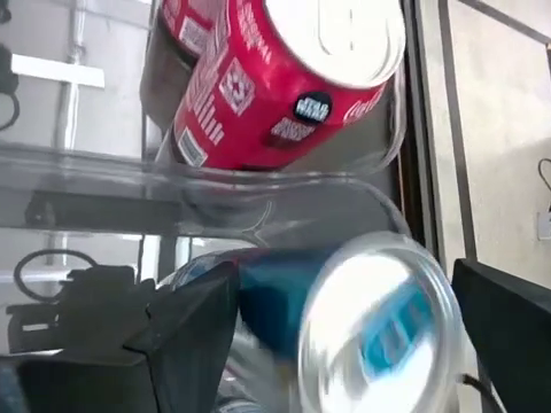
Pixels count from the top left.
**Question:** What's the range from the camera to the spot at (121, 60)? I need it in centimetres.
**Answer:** 22.6 cm.

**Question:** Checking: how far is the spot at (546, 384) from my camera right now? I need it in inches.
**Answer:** 2.5 in.

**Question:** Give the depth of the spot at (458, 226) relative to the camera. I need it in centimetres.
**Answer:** 107.0 cm.

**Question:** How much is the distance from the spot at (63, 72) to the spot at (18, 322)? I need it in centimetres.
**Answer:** 13.0 cm.

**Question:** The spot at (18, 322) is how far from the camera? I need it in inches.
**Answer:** 7.1 in.

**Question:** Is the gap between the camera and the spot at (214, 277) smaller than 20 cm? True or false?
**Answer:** True.

